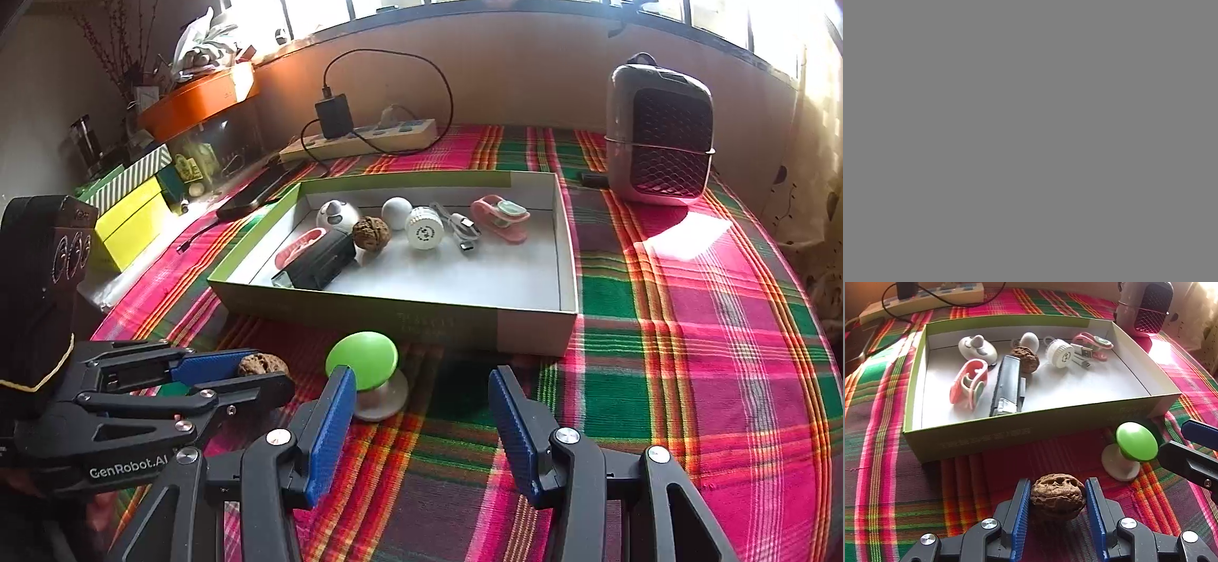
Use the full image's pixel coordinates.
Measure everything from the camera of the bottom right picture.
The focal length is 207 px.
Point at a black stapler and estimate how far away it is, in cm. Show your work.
Pixel: (1009, 385)
Opposite edges: (995, 385), (1021, 389)
Size in the image = sqrt((1021 - 995)^2 + (389 - 385)^2) = 26 px
Real size: about 1.8 cm
Depth = focal length * real size / size in the image = 207 * 1.8 / 26 = 14.3 cm
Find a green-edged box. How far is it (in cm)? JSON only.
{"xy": [1003, 434], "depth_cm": 12.9}
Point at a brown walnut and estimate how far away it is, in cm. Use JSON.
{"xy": [1057, 500], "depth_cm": 10.4}
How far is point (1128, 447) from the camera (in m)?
0.129
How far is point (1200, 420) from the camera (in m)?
0.229
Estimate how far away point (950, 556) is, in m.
0.062
